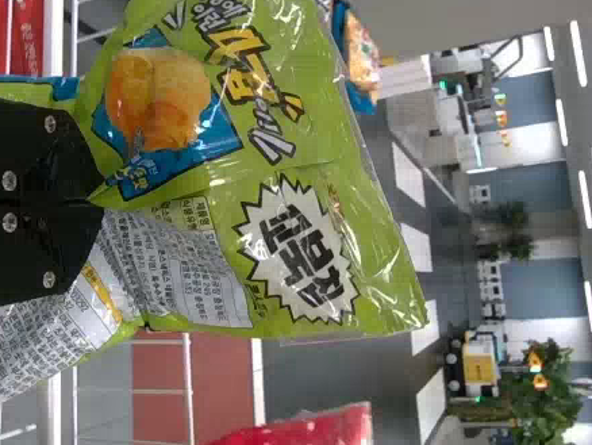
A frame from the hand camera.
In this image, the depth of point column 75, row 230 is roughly 0.15 metres.
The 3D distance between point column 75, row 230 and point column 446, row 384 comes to 7.47 metres.
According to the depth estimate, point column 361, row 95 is 1.52 metres from the camera.
